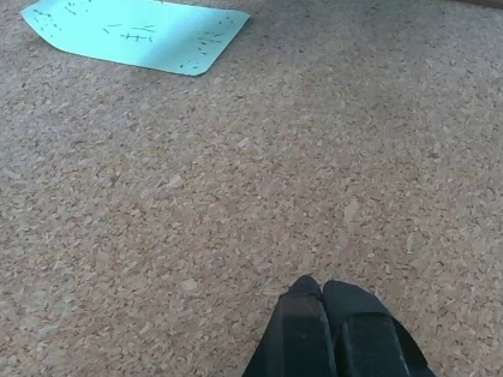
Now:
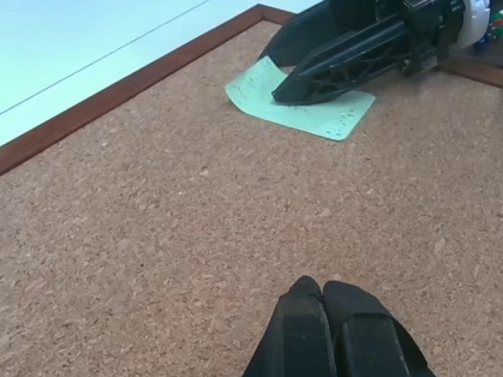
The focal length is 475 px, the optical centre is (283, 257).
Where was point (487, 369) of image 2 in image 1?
out of view
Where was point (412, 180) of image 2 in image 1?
[305, 119]
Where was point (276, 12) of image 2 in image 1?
out of view
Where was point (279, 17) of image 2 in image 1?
out of view
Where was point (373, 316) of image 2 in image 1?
on the gripper
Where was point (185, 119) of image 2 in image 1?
out of view
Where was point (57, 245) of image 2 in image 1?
out of view
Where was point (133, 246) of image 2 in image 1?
out of view
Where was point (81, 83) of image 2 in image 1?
out of view
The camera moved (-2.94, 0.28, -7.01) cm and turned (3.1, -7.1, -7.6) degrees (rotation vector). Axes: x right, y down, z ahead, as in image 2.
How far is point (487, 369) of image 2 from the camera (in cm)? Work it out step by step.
Same point in image 1: out of view, so can't triangulate
Depth by eye ~ 15.5 cm
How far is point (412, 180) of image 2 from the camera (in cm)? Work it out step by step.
Same point in image 1: (305, 119)
Lens distortion: small
Without the rotation = (305, 119) rotated by (-3.1, 7.1, 7.6) degrees = (380, 152)
Shift in x = 380 - 412 = -32 px
Pixels from centre = 380 - 283 = 97 px
Depth = (focal length * move right - pixels from centre * move ahead) / shift = (475 * (-2.94) - 97 * (-7.01)) / (-32) = (-1396.5 - (-679.97)) / (-32) = -716.53 / (-32) = 22.4 cm
